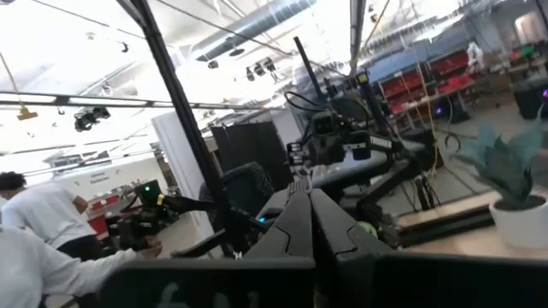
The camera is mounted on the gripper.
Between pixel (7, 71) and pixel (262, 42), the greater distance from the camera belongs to pixel (262, 42).
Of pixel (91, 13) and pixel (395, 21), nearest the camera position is pixel (91, 13).
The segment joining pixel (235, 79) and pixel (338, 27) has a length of 6.5 ft.
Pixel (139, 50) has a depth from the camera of 12.5 ft.
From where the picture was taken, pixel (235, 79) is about 15.9 ft away.
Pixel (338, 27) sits 15.5 ft from the camera.
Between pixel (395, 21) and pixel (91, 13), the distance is 14.2 ft.
